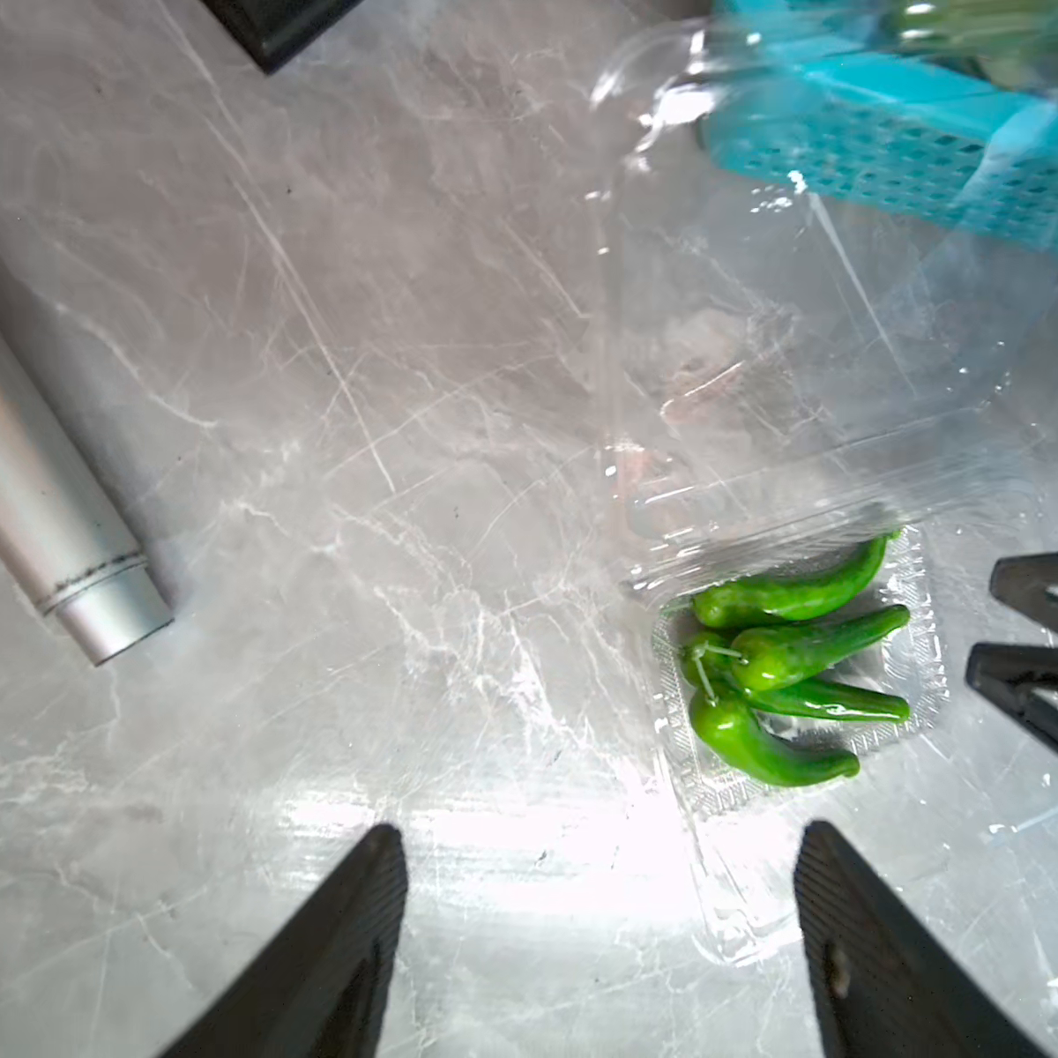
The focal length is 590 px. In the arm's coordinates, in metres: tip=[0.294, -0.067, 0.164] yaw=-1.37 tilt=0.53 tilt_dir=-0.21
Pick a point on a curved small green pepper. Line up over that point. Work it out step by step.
Curved small green pepper: at (779, 762)
Going straight down, the gripper lands at: (523, 658)
Gap right in the image ≈ 0.101 m
Gap up in the image ≈ -0.040 m
Image right, in the arm's axes = (cos(yaw), sin(yaw)) = (cos(-1.37), sin(-1.37)) = (0.199, -0.980)
Image up, in the arm's axes = (-sin(yaw), cos(yaw)) = (0.980, 0.199)
Move = gap right × image right + gap up × image up = 0.101 × (0.199, -0.980) + (-0.040) × (0.980, 0.199) = (-0.019, -0.107) m
Goal = tip + move = (0.294, -0.067) + (-0.019, -0.107) = (0.275, -0.174) m
Distance to move = √((-0.019)² + (-0.107)²) = 0.109 m
Lined up before moving (within 0.02 m)? 0.109 ≥ 0.02, so no
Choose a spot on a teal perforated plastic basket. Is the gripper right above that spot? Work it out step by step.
Teal perforated plastic basket: at (915, 108)
Going straight down, the gripper lands at: (523, 658)
Gap right in the image ≈ 0.093 m
Gap up in the image ≈ 0.152 m
Image right, in the arm's axes = (cos(yaw), sin(yaw)) = (cos(-1.37), sin(-1.37)) = (0.199, -0.980)
Image up, in the arm's axes = (-sin(yaw), cos(yaw)) = (0.980, 0.199)
Move = gap right × image right + gap up × image up = 0.093 × (0.199, -0.980) + 0.152 × (0.980, 0.199) = (0.167, -0.061) m
Goal = tip + move = (0.294, -0.067) + (0.167, -0.061) = (0.461, -0.128) m
Distance to move = √(0.167² + (-0.061)²) = 0.178 m
Lined up (within 0.02 m)? 0.178 ≥ 0.02, so no
